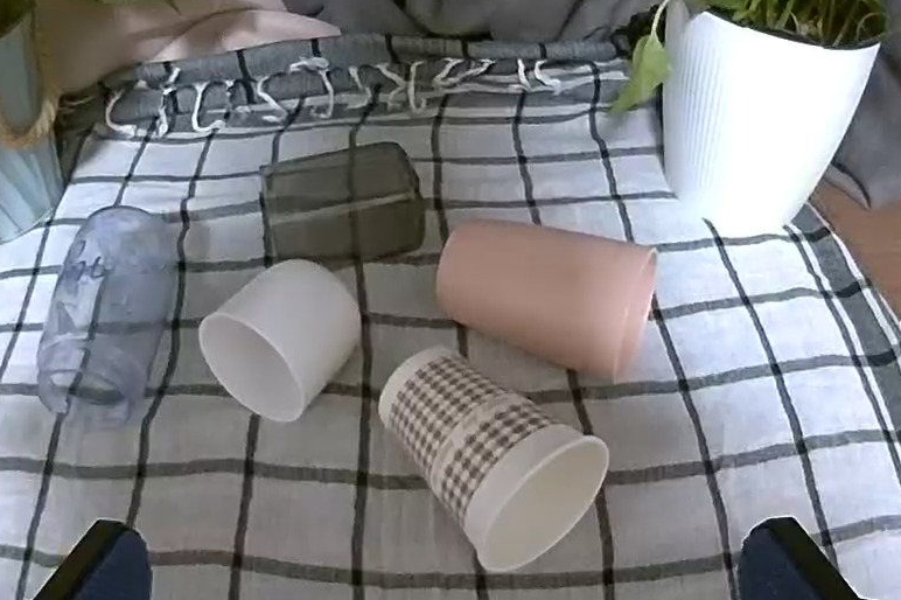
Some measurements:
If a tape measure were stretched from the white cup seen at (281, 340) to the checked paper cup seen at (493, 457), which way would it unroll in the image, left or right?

right

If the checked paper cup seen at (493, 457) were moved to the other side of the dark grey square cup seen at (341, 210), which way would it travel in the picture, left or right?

left

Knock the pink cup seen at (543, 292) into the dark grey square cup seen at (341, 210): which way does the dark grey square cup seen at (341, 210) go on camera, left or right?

left

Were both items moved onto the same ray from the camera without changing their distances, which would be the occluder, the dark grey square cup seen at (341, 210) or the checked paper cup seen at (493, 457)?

the checked paper cup

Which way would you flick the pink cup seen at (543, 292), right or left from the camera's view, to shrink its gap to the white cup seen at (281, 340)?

left

